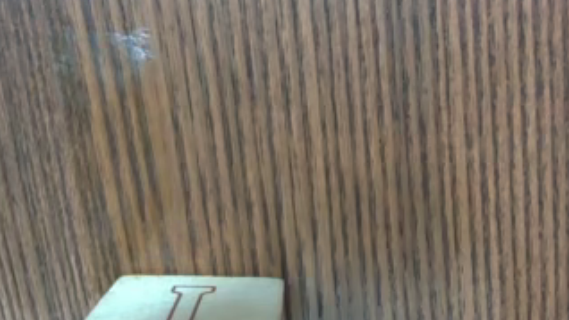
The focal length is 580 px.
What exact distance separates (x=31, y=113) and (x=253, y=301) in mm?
51

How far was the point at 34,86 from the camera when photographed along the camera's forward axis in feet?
0.328

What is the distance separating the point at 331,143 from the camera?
3.93 inches

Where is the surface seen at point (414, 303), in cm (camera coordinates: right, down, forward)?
(2.3, 2.6, 10.5)

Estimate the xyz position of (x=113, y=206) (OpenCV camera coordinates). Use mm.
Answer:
(-31, 8, 104)

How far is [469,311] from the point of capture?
105mm

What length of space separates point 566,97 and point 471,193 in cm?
2.1

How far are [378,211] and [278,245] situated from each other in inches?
0.74

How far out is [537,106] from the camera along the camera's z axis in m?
0.098

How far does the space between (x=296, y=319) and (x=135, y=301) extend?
30mm

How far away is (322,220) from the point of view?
10.3 centimetres

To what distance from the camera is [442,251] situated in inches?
4.05

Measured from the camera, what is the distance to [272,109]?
0.099 metres

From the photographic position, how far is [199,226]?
104 millimetres

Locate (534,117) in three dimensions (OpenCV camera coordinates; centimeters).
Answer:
(4.1, -0.7, 9.8)

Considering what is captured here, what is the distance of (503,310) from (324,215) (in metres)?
0.037

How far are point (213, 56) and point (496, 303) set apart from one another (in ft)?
0.217

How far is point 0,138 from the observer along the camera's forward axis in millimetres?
102
